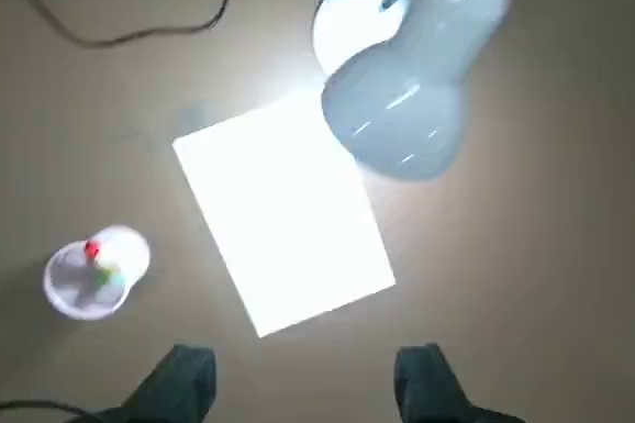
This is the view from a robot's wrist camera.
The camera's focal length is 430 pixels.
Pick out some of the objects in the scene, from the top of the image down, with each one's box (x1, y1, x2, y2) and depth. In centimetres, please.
white paper sheet: [174, 92, 396, 336]; 58.8 cm
white plastic cup: [43, 225, 151, 321]; 50.2 cm
small colorful object: [96, 264, 121, 286]; 50.1 cm

